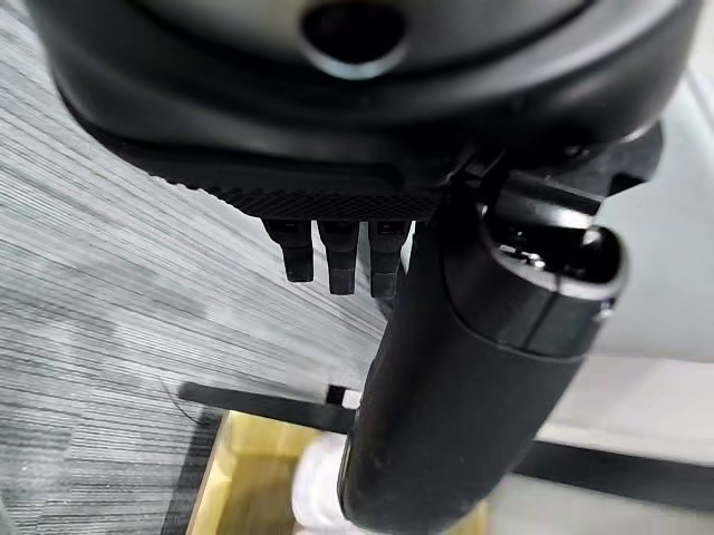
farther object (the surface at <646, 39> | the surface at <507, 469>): The surface at <507, 469>
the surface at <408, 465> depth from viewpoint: 3 inches
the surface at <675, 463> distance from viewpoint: 7 inches
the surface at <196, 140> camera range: 2 inches
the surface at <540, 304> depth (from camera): 2 inches
